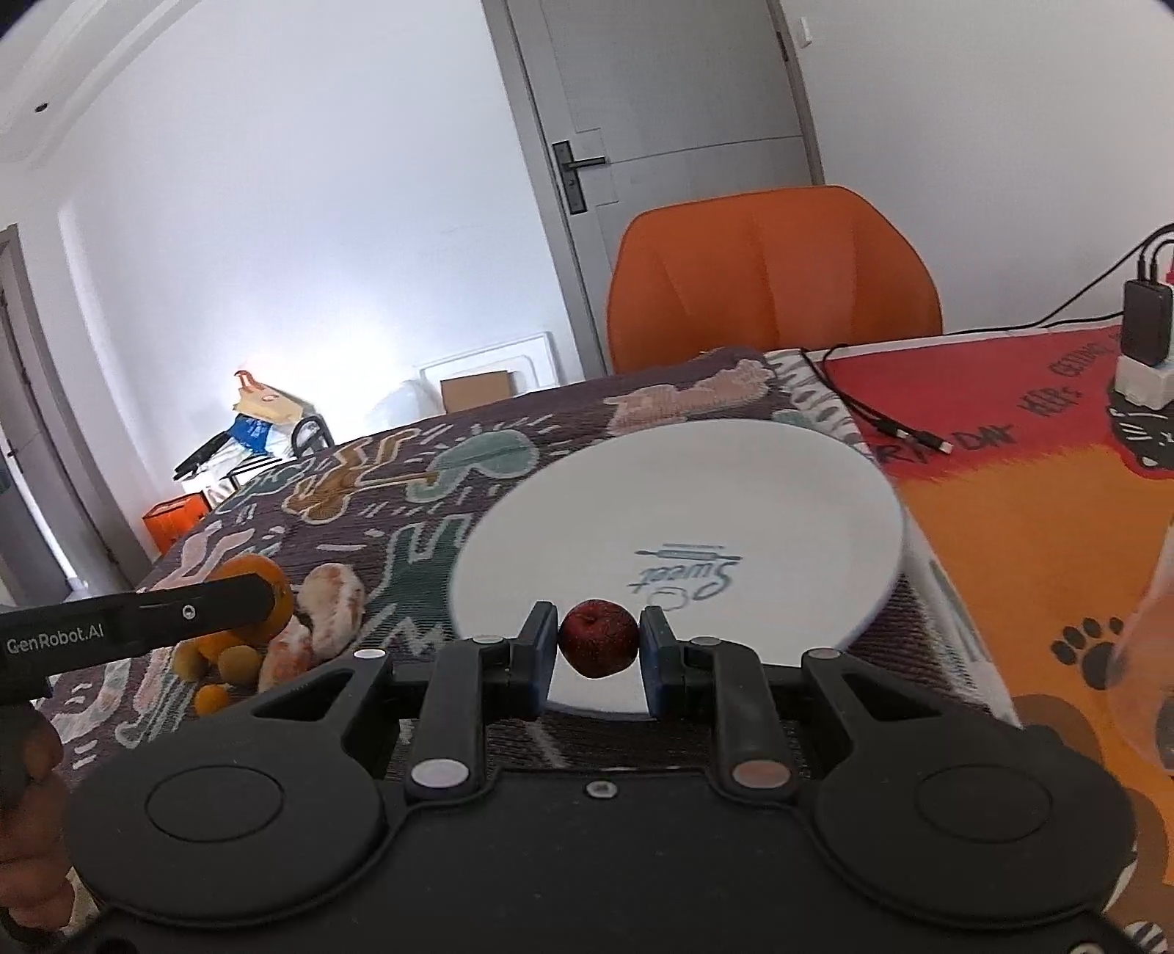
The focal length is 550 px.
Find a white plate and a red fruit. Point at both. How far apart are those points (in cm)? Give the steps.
White plate: pixel (764, 534), depth ≈ 26.6 cm
Red fruit: pixel (596, 634), depth ≈ 11.6 cm
Gap in the image plane ≈ 8.3 cm
Depth gap = 26.6 - 11.6 = 15.0 cm
Total distance = √(gap in the image plane² + depth gap²) = √(8.3² + 15.0²) = 17.1 cm
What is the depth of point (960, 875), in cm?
3.3
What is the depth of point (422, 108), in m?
1.354
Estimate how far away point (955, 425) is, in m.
0.332
